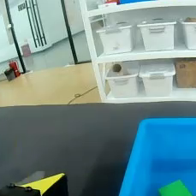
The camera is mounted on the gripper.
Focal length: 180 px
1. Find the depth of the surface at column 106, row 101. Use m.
About 1.689 metres.
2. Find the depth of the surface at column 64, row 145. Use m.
About 0.342 metres.
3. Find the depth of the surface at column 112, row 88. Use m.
About 1.608 metres.
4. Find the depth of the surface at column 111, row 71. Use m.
About 1.499 metres.
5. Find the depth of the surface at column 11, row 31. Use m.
About 3.584 metres.
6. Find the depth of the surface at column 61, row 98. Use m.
About 2.279 metres.
